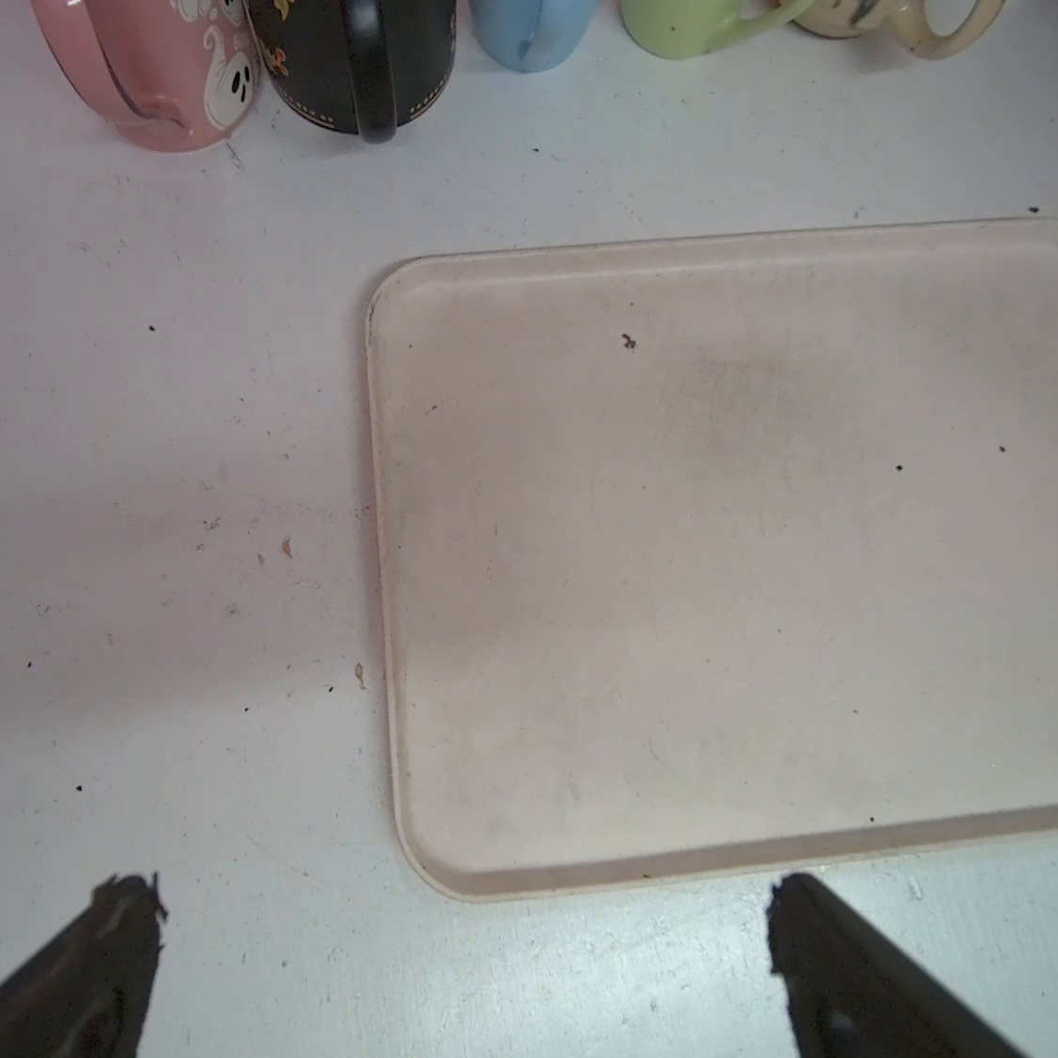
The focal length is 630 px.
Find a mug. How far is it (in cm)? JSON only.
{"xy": [356, 57], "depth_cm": 24.1}
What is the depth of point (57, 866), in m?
0.261
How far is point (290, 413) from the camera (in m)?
0.302
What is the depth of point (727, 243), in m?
0.317
